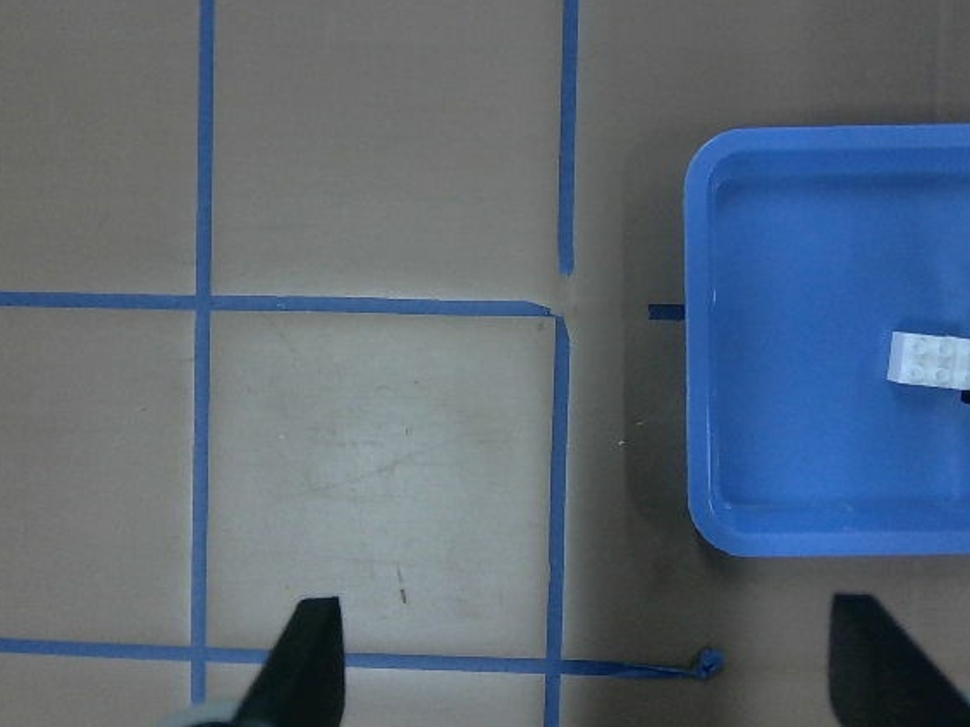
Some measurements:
<question>Please report the up or down distance, in the wrist camera image, between the gripper's pointing line and the blue tray at (831,238).</question>
<answer>6.8 centimetres up.</answer>
<question>How much distance separates the camera from the blue tray at (831,238)?</question>
<answer>52.4 centimetres.</answer>
<question>Give me the side offset to the blue tray at (831,238), measured from the fingertips.</question>
<answer>18.3 centimetres to the right.</answer>
